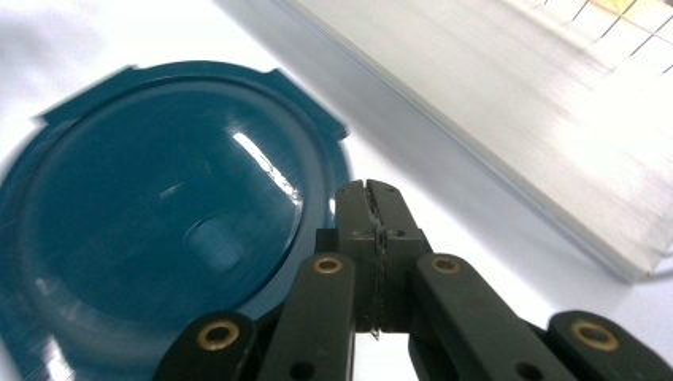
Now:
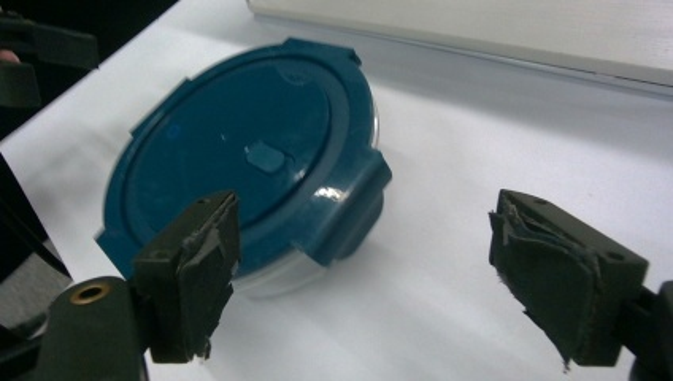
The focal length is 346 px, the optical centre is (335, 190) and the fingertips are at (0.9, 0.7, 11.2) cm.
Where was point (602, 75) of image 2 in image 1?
[548, 211]
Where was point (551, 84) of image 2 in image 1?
[506, 200]
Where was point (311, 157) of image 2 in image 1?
[270, 269]
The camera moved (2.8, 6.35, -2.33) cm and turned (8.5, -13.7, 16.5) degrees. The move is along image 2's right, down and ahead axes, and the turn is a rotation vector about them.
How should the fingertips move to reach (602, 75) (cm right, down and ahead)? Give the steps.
Match in image 1: (548, 211)
Lens distortion: small
Corrected for the turn = (548, 211) rotated by (-8.5, 13.7, -16.5) degrees = (691, 184)
Parallax in y = 184 - 75 = 109 px
Pixels from centre = 184 - 190 = -6 px
Depth = (focal length · move down - pixels from centre · move ahead) / parallax = (346 · 6.35 - (-6) · (-2.33)) / 109 = (2197.1 - 13.98) / 109 = 2183.12 / 109 = 20.0 cm
Right of the camera = (x - centre x) · depth / focal length = (602 - 335) · 20.0 / 346 = 15.4 cm
Down from the camera = (y - centre y) · depth / focal length = (75 - 190) · 20.0 / 346 = -6.6 cm
From the fingertips = (right, down, depth) - fingertips = (15.4, -6.6, 20.0) - (0.9, 0.7, 11.2) = (14.5, -7.3, 8.8) cm
Would the fingertips close on that exact spot? no
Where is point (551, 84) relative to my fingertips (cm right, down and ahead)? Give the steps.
Match in image 1: (506, 200)
Lens distortion: small
Corrected for the turn = (506, 200) rotated by (-8.5, 13.7, -16.5) degrees = (628, 186)
Parallax in y = 186 - 84 = 102 px
Pixels from centre = 186 - 190 = -4 px
Depth = (focal length · move down - pixels from centre · move ahead) / parallax = (346 · 6.35 - (-4) · (-2.33)) / 102 = (2197.1 - 9.32) / 102 = 2187.78 / 102 = 21.4 cm
Right of the camera = (x - centre x) · depth / focal length = (551 - 335) · 21.4 / 346 = 13.4 cm
Down from the camera = (y - centre y) · depth / focal length = (84 - 190) · 21.4 / 346 = -6.6 cm
From the fingertips = (right, down, depth) - fingertips = (13.4, -6.6, 21.4) - (0.9, 0.7, 11.2) = (12.5, -7.3, 10.2) cm
Would the fingertips close on that exact spot? no
